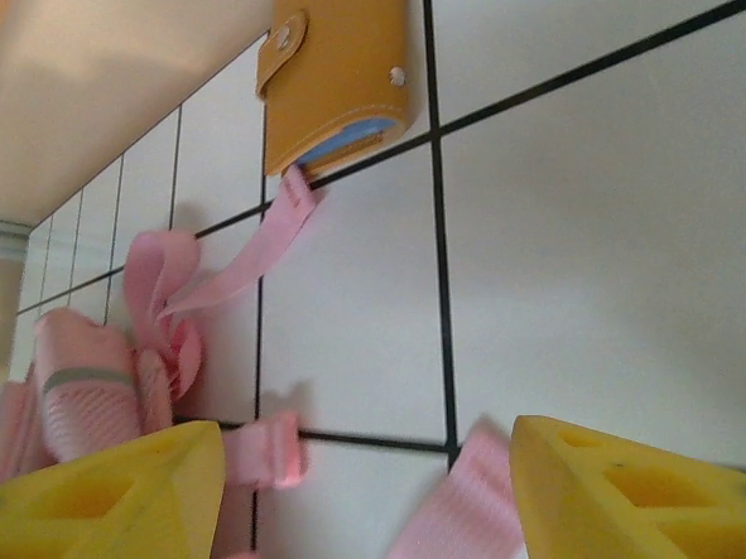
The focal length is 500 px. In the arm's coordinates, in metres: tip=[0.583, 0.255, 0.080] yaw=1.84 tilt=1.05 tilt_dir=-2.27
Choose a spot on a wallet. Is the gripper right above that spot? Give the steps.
Wallet: at (335, 61)
Going straight down, the gripper lands at: (516, 438)
Offset right in the picture ≈ -0.040 m
Offset up in the picture ≈ 0.132 m
Picture right, in the arm's axes = (cos(yaw), sin(yaw)) = (cos(1.84), sin(1.84)) = (-0.266, 0.964)
Picture up, in the arm's axes = (-sin(yaw), cos(yaw)) = (-0.964, -0.266)
Move = offset right × picture right + offset up × picture up = -0.040 × (-0.266, 0.964) + 0.132 × (-0.964, -0.266) = (-0.117, -0.074) m
New position = tip + move = (0.583, 0.255) + (-0.117, -0.074) = (0.466, 0.181) m
Length of the move = √((-0.117)² + (-0.074)²) = 0.138 m
Lined up (within 0.02 m)? 0.138 ≥ 0.02, so no
